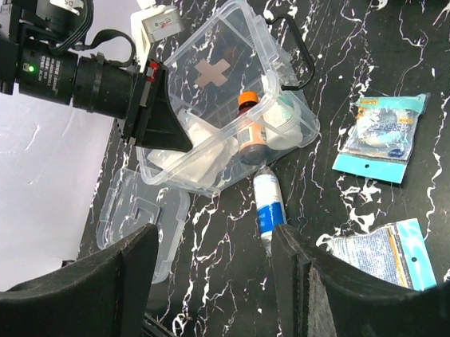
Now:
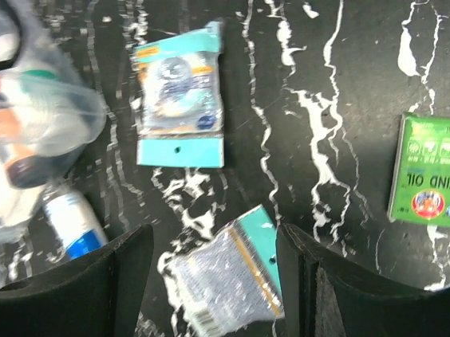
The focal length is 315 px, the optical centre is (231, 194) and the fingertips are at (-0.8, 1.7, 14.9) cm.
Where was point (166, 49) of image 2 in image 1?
[382, 103]
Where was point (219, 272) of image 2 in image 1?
[370, 254]
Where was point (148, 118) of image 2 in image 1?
[351, 142]
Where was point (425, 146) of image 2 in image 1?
out of view
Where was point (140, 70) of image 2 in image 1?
[357, 111]
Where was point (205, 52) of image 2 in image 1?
[411, 111]
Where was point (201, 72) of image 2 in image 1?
[404, 121]
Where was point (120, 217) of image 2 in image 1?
[300, 201]
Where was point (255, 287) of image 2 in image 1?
[395, 273]
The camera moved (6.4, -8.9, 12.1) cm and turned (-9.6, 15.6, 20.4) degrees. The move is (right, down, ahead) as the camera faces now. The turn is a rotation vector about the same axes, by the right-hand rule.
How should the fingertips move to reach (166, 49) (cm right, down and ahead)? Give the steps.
In image 1: (382, 103)
Lens distortion: small
Corrected for the turn = (382, 103) rotated by (9.6, -15.6, -20.4) degrees = (246, 19)
Disparity in x = 246 - 166 = 80 px
Pixels from centre = 246 - 231 = 15 px
Depth = (focal length × move right - pixels from centre × move ahead) / disparity = (315 × 6.4 - 15 × 12.1) / 80 = (2016 - 181.5) / 80 = 1834.5 / 80 = 22.9 cm
Right of the camera = (x - centre x) × depth / focal length = (166 - 231) × 22.9 / 315 = -4.7 cm
Down from the camera = (y - centre y) × depth / focal length = (49 - 194) × 22.9 / 315 = -10.5 cm
From the fingertips = (right, down, depth) - fingertips = (-4.7, -10.5, 22.9) - (-0.8, 1.7, 14.9) = (-3.9, -12.2, 8.0) cm
Between the fingers? no
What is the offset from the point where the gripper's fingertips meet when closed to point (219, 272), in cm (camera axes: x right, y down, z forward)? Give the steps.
In image 1: (370, 254)
Lens distortion: small
Corrected for the turn = (370, 254) rotated by (9.6, -15.6, -20.4) degrees = (279, 166)
Disparity in y = 166 - 272 = -106 px
Pixels from centre = 166 - 194 = -28 px
Depth = (focal length × move down - pixels from centre × move ahead) / disparity = (315 × (-8.9) - (-28) × 12.1) / (-106) = (-2803.5 - (-338.8)) / (-106) = -2464.7 / (-106) = 23.3 cm
Right of the camera = (x - centre x) × depth / focal length = (219 - 231) × 23.3 / 315 = -0.9 cm
Down from the camera = (y - centre y) × depth / focal length = (272 - 194) × 23.3 / 315 = 5.8 cm
From the fingertips = (right, down, depth) - fingertips = (-0.9, 5.8, 23.3) - (-0.8, 1.7, 14.9) = (-0.1, 4.1, 8.4) cm
Between the fingers? no
